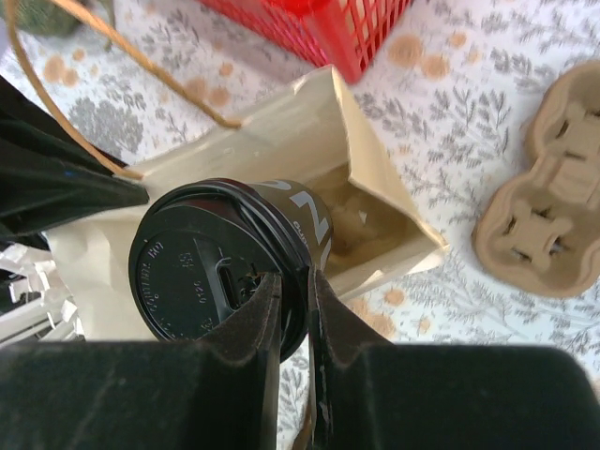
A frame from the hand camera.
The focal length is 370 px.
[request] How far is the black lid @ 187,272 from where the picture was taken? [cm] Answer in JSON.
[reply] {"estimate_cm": 15.7}
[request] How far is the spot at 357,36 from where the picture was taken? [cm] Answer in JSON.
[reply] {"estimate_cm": 34.8}
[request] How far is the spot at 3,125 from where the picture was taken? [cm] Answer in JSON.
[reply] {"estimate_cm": 19.2}
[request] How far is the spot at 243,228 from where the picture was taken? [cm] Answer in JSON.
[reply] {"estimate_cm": 13.9}
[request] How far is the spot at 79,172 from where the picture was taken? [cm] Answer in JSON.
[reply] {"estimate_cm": 20.4}
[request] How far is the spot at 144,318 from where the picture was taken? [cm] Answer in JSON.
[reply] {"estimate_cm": 17.3}
